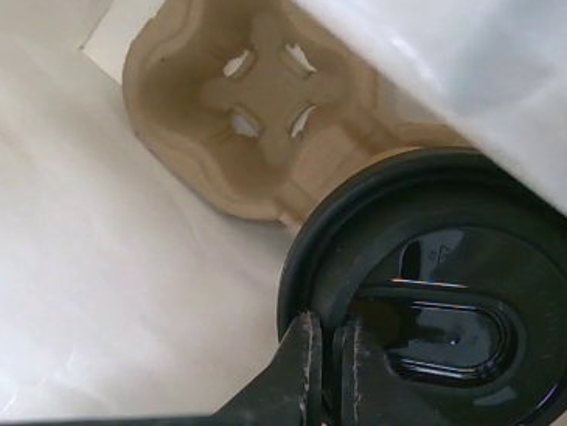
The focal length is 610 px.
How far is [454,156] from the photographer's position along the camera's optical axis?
0.147 meters

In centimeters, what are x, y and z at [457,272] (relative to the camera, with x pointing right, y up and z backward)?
(4.3, -1.5, -14.8)

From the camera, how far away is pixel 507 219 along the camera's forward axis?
0.466 feet

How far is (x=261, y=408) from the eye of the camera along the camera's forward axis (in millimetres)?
89

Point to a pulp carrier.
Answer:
(221,80)

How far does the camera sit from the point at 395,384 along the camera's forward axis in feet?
0.319

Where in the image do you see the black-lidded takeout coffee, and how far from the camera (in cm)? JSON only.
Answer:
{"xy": [448, 300], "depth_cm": 14.9}

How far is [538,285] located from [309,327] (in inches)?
2.33

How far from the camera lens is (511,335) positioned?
0.151 m

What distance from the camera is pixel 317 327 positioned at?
0.138 metres

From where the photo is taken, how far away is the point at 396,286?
0.148m

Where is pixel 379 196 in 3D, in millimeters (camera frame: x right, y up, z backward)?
(24, 4, -150)

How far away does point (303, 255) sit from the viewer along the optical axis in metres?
0.153
